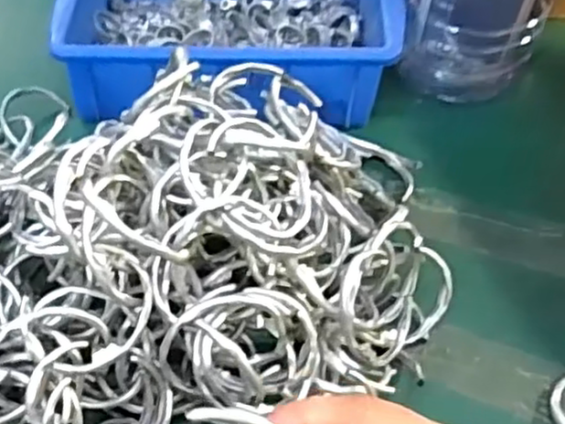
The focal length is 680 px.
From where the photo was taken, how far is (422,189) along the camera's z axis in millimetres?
491

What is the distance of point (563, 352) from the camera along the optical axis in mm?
419

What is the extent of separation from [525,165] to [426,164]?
0.220ft

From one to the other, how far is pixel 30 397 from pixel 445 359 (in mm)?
236

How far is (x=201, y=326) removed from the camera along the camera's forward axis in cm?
32.4

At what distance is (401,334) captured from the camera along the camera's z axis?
1.293 ft

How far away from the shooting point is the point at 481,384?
398 mm

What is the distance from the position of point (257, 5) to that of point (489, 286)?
297mm

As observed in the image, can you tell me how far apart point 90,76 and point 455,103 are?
277mm

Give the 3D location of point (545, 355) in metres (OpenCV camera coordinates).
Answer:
(0.149, 0.084, 0.417)

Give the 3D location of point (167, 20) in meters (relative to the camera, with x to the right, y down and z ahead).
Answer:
(-0.096, -0.156, 0.566)

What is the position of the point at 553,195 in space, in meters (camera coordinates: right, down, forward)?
(0.176, -0.009, 0.492)

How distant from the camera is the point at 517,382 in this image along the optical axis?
0.40 meters

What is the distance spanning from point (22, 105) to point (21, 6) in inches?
7.95

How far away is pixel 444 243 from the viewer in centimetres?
45.8

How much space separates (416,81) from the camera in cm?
55.5

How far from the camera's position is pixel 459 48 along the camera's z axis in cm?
54.3
